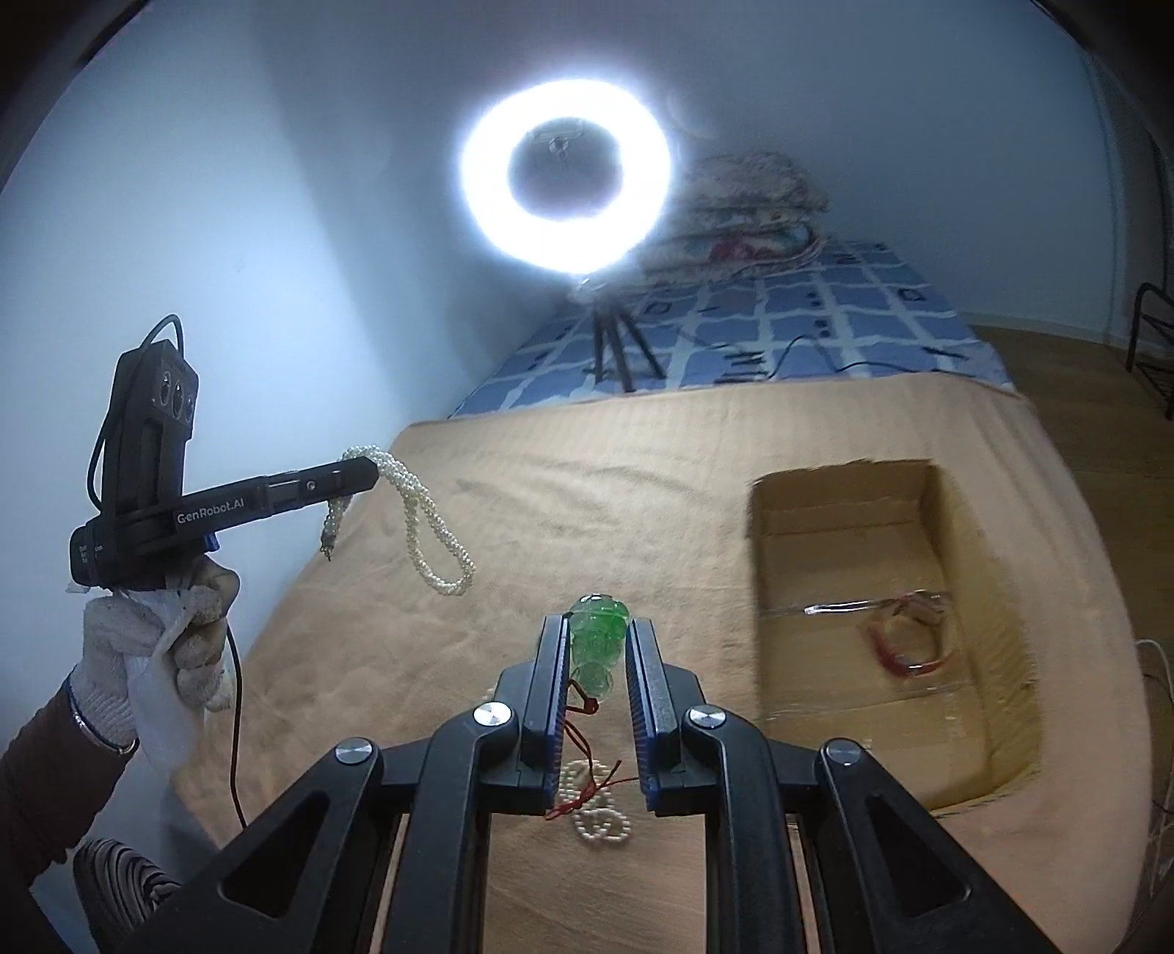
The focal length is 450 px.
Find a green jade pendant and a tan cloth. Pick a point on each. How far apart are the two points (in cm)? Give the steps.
Green jade pendant: at (596, 621), depth ≈ 12.4 cm
Tan cloth: at (625, 498), depth ≈ 47.1 cm
Difference in the image plane ≈ 5.5 cm
Depth difference = 47.1 - 12.4 = 34.7 cm
Distance = √(difference in the image plane² + depth difference²) = √(5.5² + 34.7²) = 35.1 cm
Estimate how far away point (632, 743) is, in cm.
27.7
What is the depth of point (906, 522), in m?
0.320
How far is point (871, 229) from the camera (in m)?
1.081
